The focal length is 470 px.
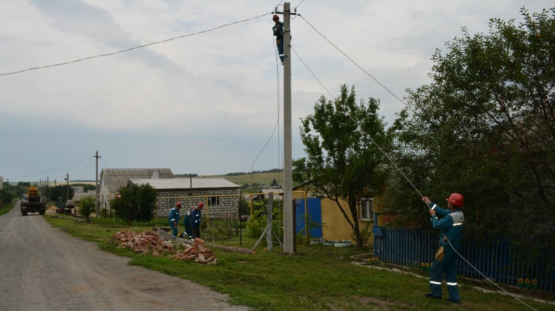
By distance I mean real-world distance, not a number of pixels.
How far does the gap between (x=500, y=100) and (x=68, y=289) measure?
8866 millimetres

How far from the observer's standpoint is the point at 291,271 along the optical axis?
11531 millimetres

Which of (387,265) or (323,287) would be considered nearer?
(323,287)

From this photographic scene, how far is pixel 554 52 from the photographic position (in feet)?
27.6

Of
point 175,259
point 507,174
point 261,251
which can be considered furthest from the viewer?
point 261,251

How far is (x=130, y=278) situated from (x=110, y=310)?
2672 millimetres

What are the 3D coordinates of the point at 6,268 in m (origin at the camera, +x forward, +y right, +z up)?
(10.83, -6.18, -2.59)

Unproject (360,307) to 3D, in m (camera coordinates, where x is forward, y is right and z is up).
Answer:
(7.55, 1.33, -2.43)

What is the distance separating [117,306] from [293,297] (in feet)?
9.56

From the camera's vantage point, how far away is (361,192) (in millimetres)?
15852

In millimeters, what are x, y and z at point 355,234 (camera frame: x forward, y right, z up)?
(16453, 2720, -2728)

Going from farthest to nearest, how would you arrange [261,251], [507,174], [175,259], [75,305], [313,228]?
1. [313,228]
2. [261,251]
3. [175,259]
4. [507,174]
5. [75,305]

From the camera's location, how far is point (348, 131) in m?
15.5

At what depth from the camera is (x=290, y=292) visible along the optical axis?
8.80 meters

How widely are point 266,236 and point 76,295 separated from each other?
9.02m

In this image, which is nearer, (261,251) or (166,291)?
(166,291)

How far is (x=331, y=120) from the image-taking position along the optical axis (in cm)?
1559

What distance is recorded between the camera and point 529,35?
870cm

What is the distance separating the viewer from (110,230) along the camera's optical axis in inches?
925

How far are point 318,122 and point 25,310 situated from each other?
10.7 m

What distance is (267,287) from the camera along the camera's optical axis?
9062 millimetres

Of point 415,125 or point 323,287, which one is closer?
point 323,287

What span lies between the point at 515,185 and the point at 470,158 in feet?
3.28
